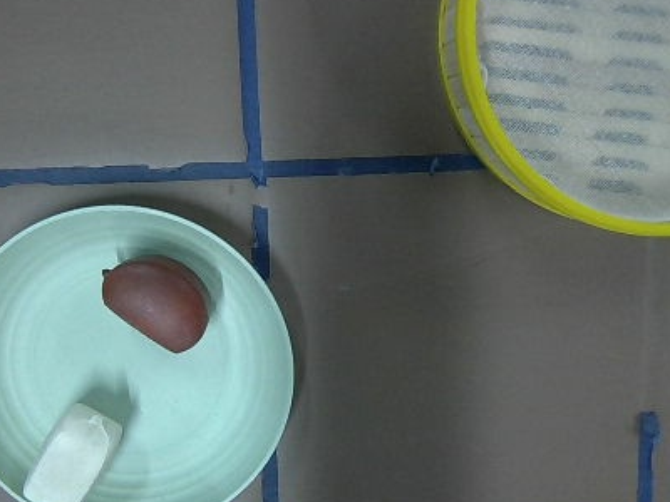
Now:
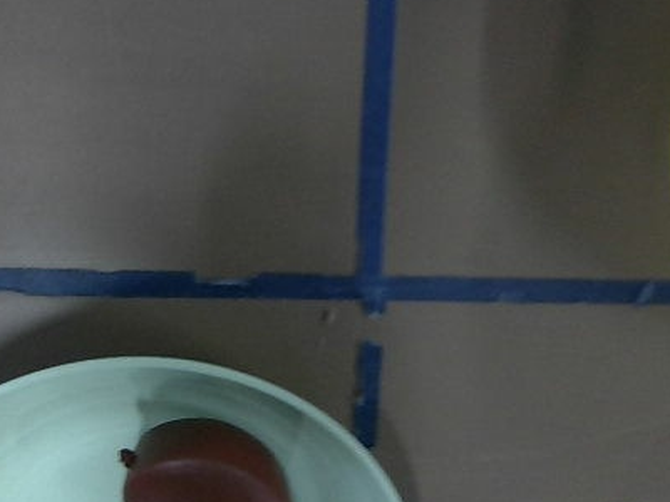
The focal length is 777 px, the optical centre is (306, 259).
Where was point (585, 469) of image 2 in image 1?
[417, 290]
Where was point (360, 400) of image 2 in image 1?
[257, 245]
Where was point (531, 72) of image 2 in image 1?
[336, 28]
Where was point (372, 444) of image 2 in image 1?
[267, 276]
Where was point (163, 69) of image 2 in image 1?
[120, 44]
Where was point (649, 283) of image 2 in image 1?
[436, 157]
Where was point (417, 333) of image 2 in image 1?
[289, 198]
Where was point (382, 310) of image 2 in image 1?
[265, 184]
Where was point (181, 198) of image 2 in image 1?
[136, 119]
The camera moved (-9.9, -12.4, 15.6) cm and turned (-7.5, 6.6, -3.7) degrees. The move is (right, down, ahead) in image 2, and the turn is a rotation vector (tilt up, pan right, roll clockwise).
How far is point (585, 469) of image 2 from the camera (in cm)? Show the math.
Same point in image 1: (417, 290)
Lens distortion: small
Without the rotation = (417, 290) rotated by (7.5, -6.6, 3.7) degrees = (328, 192)
Shift in y = 192 - 469 = -277 px
Pixels from centre = 192 - 259 = -67 px
Depth = (focal length * move down - pixels from centre * move ahead) / shift = (777 * (-12.4) - (-67) * 15.6) / (-277) = (-9634.8 - (-1045.2)) / (-277) = -8589.6 / (-277) = 31.0 cm
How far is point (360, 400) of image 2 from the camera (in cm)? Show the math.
Same point in image 1: (257, 245)
Lens distortion: small
Without the rotation = (257, 245) rotated by (7.5, -6.6, 3.7) degrees = (169, 135)
Shift in y = 135 - 400 = -265 px
Pixels from centre = 135 - 259 = -124 px
Depth = (focal length * move down - pixels from centre * move ahead) / shift = (777 * (-12.4) - (-124) * 15.6) / (-265) = (-9634.8 - (-1934.4)) / (-265) = -7700.4 / (-265) = 29.1 cm
